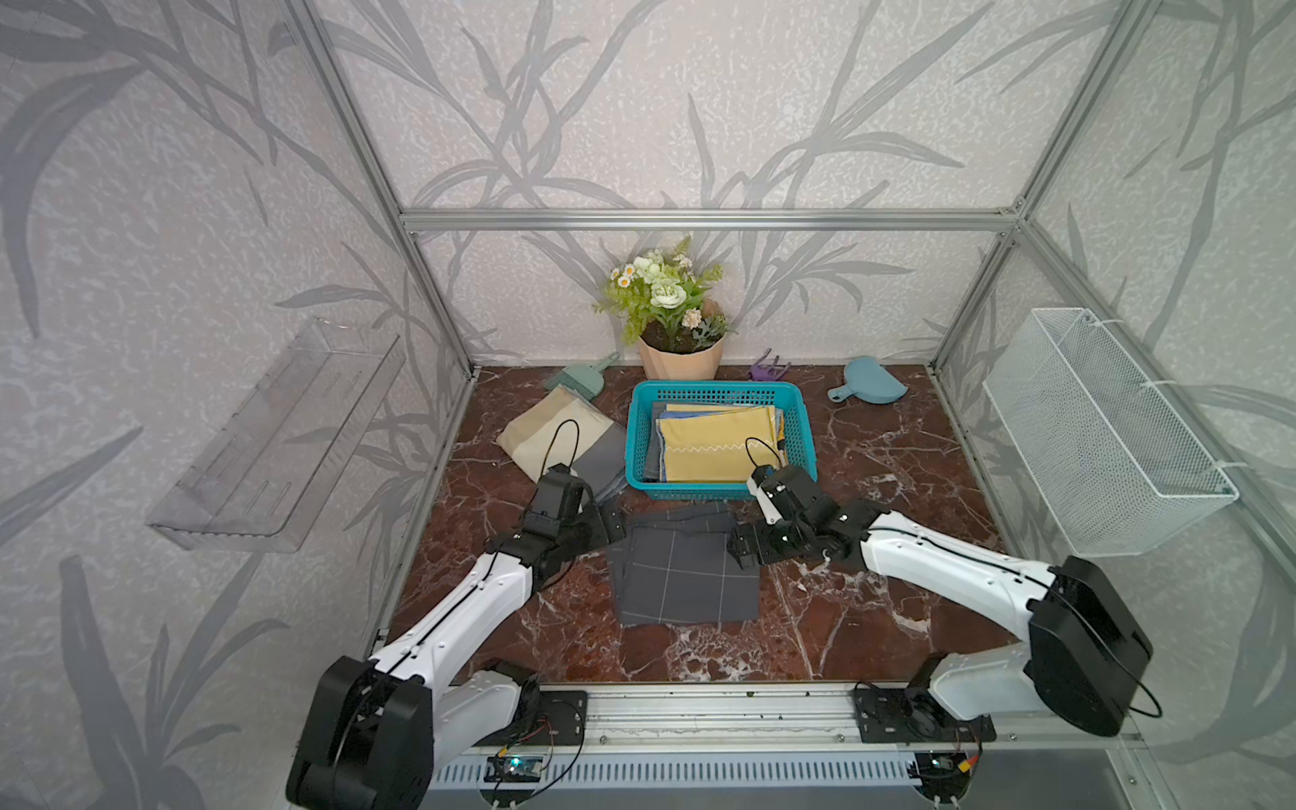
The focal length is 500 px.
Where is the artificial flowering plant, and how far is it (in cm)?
(659, 297), 91.3 cm
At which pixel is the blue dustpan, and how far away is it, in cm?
(865, 379), 120.2 cm
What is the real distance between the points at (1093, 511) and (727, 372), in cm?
74.1
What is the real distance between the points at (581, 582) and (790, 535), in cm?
40.3
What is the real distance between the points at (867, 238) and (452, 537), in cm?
102.0
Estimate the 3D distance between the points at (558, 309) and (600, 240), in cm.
21.5
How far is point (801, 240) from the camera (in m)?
1.032
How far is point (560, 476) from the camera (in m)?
0.704
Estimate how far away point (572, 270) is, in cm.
107.3
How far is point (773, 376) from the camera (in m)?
1.219
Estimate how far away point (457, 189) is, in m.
0.935
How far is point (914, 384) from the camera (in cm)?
120.5
